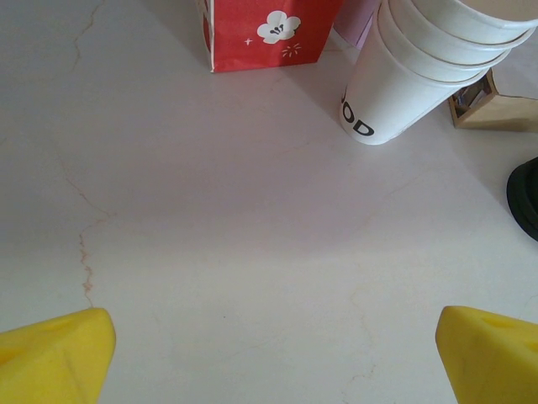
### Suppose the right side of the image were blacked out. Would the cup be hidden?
yes

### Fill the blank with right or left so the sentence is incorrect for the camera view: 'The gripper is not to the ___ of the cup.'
left

